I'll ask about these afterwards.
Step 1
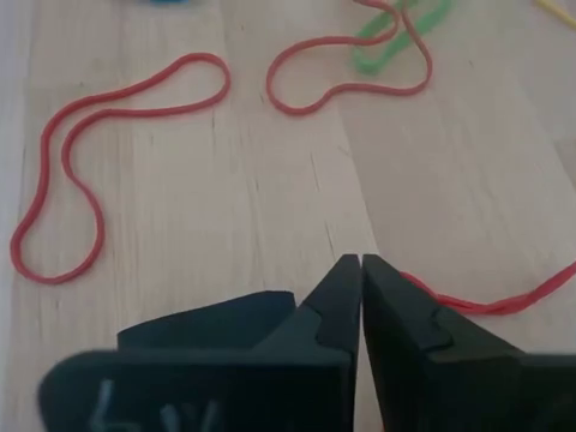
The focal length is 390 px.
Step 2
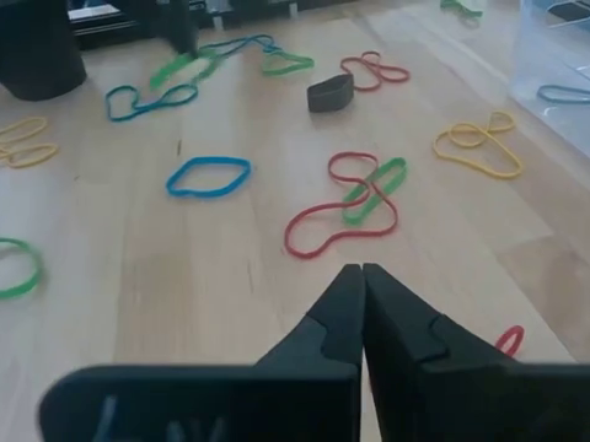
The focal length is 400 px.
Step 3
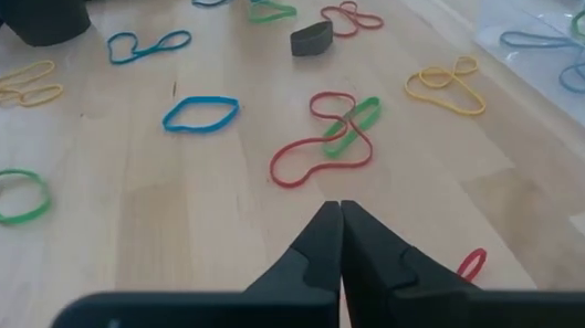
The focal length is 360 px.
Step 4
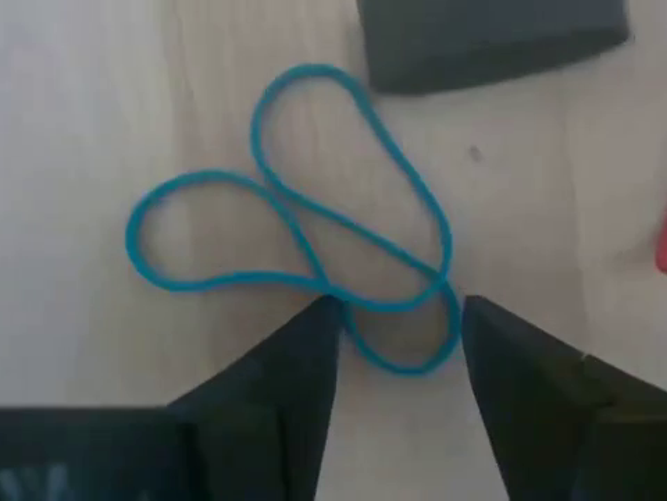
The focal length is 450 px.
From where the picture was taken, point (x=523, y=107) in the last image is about 10.9 centimetres away.
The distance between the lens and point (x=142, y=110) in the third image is 34.7 centimetres.
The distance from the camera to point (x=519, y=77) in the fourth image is 10.7 centimetres.
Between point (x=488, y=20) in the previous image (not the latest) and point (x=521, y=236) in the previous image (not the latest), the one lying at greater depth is point (x=488, y=20) in the previous image (not the latest).
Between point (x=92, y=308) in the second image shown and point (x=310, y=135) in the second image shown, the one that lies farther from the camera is point (x=310, y=135) in the second image shown.
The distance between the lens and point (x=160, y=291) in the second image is 26.1 centimetres.
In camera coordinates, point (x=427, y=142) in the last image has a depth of 10.7 centimetres.
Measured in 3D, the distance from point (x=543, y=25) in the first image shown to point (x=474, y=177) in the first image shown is 10.8 centimetres.
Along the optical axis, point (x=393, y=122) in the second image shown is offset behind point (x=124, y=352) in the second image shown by 13.1 centimetres.
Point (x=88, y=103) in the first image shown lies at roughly 18.9 centimetres from the camera.
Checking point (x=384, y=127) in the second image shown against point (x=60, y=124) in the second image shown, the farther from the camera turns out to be point (x=60, y=124) in the second image shown.
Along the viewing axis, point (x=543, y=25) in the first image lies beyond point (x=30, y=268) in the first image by 4.0 centimetres.
